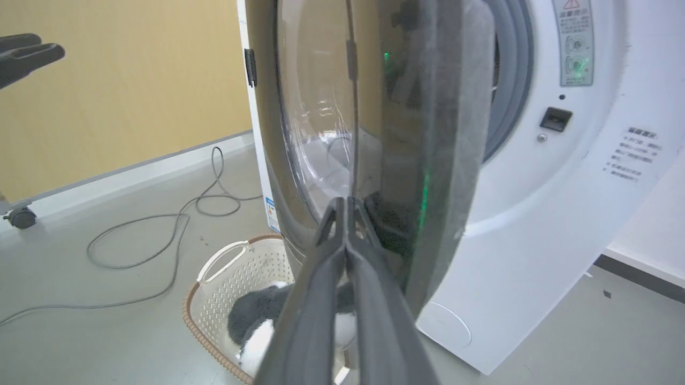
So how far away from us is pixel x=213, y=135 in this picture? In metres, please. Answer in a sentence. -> Its depth is about 1.108 meters.
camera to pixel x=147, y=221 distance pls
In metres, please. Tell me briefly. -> Approximately 0.807 meters.
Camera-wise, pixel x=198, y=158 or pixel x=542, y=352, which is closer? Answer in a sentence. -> Pretty sure it's pixel x=542, y=352.
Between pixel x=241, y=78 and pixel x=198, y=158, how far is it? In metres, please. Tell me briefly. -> About 0.383 meters apart.
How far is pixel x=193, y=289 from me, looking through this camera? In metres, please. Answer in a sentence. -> The depth is 0.448 meters.
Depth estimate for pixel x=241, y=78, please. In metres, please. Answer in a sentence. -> I'd estimate 1.087 meters.
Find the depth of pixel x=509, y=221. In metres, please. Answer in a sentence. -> It's 0.323 meters away.
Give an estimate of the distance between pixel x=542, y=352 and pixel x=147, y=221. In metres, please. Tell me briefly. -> Best guess: 1.095 meters.
